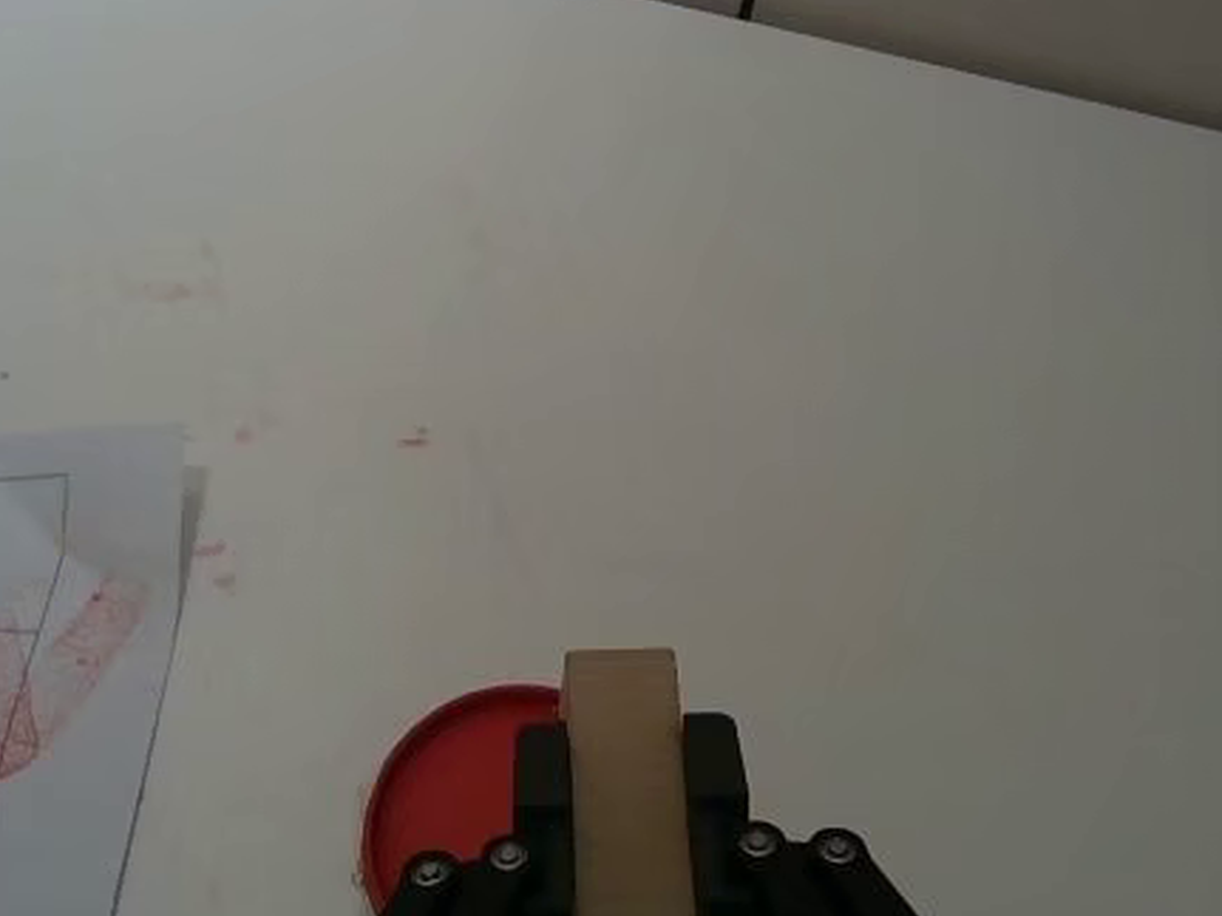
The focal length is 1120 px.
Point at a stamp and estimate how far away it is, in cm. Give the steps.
Position in the image: (625, 801)
Edges: (574, 813), (685, 806)
Apparent size = sqrt((685 - 574)^2 + (813 - 806)^2) = 111 px
Physical size: about 1.6 cm
Distance = focal length * physical size / apparent size = 1120 * 1.6 / 111 = 16.1 cm
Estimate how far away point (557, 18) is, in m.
0.383
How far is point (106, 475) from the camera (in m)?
0.270
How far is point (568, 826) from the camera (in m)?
0.156
